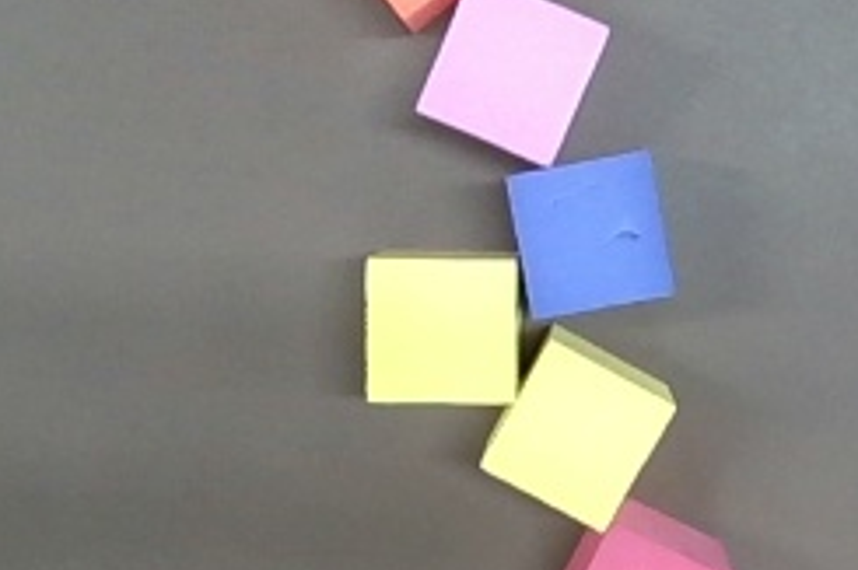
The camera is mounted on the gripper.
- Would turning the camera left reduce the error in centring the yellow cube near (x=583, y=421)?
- no
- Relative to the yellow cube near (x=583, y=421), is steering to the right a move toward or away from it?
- toward
